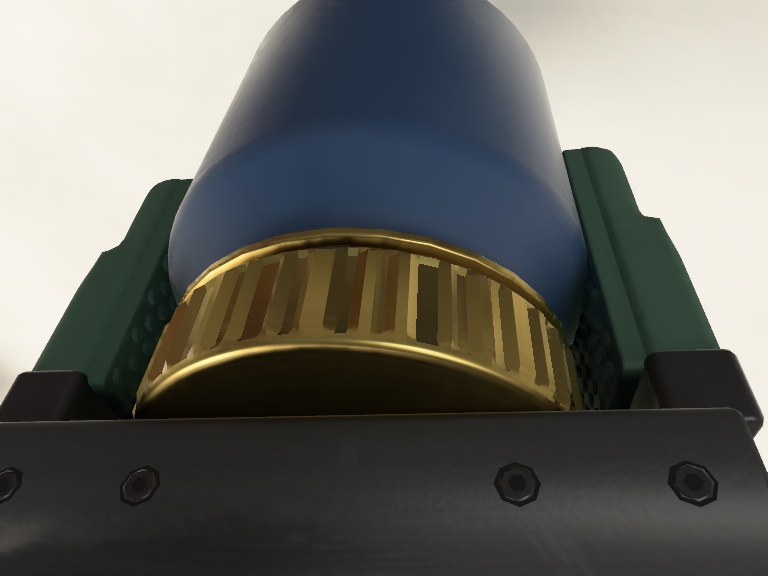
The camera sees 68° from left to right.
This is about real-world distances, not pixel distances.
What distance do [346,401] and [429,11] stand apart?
0.077 m

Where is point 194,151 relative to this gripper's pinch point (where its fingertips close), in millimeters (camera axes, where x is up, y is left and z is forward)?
(43, 77, 101)

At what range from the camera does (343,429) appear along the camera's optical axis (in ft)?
0.223

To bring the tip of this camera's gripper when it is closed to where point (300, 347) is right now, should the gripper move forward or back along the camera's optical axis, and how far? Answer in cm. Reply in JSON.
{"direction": "back", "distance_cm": 6.9}

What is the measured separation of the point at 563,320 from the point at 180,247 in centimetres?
6.4

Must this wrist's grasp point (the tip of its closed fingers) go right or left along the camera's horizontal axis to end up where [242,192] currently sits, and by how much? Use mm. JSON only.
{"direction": "left", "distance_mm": 20}

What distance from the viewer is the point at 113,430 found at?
72mm

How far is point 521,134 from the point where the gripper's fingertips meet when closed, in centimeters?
4.7

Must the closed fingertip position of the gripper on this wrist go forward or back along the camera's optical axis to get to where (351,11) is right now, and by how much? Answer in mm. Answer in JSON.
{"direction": "back", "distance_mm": 23}

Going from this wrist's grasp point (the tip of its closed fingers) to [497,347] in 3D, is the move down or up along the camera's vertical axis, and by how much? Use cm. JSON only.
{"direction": "down", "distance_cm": 2.0}

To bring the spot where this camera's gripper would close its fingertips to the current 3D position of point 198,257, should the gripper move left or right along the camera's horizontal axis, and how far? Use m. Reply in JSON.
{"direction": "left", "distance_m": 0.029}

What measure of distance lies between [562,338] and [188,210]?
0.201ft

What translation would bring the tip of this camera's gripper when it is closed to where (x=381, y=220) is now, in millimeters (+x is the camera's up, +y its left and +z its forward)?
(-4, 0, -54)

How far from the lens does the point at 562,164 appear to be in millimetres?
103

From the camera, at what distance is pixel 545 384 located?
67mm

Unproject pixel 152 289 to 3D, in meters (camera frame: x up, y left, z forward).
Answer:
(0.000, 0.042, 0.102)

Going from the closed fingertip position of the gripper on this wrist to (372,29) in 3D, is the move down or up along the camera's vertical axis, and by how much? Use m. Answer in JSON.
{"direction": "up", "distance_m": 0.033}

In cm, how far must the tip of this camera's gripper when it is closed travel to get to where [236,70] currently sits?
11.2

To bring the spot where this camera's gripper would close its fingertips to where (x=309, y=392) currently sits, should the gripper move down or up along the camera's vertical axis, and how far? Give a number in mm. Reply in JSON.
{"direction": "down", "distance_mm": 26}

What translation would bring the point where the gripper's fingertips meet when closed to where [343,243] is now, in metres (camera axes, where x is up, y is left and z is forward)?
(-0.007, 0.005, -0.058)
